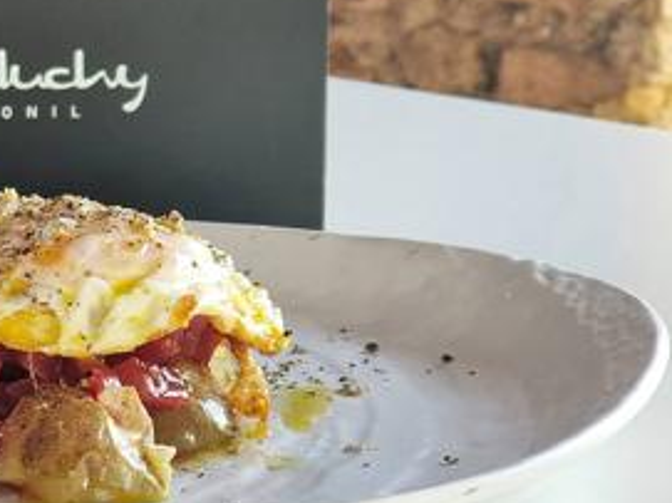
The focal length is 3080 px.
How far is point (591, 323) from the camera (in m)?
0.734
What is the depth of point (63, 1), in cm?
87.1
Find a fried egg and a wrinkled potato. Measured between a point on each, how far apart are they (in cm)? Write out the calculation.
Fried egg: pixel (53, 278), depth ≈ 70.2 cm
Wrinkled potato: pixel (83, 449), depth ≈ 65.7 cm
Difference in the image plane ≈ 3.7 cm
Depth difference = 70.2 − 65.7 = 4.5 cm
Distance = √(difference in the image plane² + depth difference²) = √(3.7² + 4.5²) = 5.8 cm
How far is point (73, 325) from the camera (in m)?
0.695
